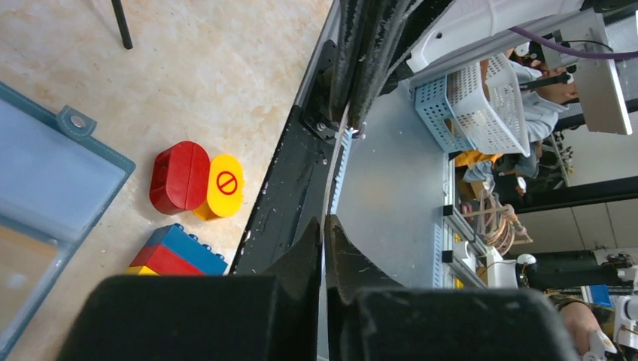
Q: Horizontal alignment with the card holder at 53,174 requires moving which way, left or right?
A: My answer: left.
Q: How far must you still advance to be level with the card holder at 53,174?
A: Close to 0.066 metres.
